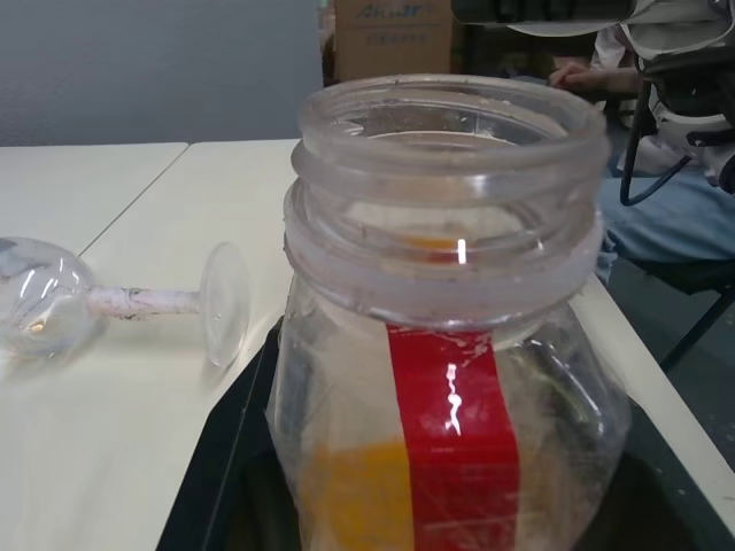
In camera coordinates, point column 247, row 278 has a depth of 32.0 centimeters.
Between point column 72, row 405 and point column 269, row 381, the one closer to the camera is point column 269, row 381.
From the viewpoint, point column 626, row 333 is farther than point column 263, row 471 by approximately 20.6 centimeters.
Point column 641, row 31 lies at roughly 25.5 centimeters from the camera.
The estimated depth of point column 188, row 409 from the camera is 23.1 centimeters.
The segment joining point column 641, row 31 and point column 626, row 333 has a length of 17.4 centimeters.
